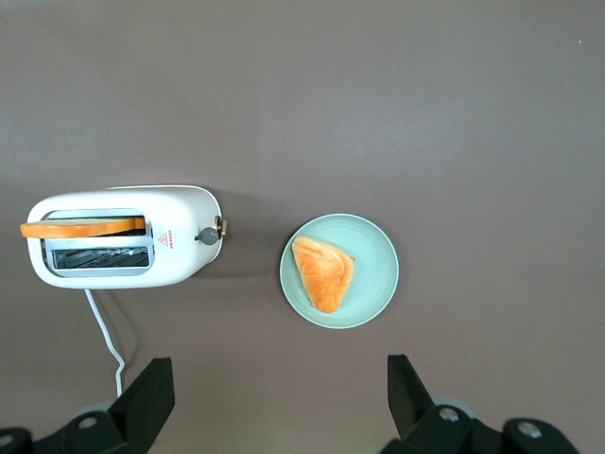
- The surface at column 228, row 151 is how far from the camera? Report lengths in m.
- Approximately 0.611 m.
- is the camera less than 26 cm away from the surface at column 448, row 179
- No.
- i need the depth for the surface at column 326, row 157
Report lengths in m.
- Approximately 0.609 m.
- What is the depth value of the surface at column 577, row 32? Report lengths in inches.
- Approximately 22.7 in.
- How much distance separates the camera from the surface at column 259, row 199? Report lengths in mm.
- Approximately 620 mm.
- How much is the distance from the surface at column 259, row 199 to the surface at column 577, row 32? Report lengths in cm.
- Approximately 57.6 cm.
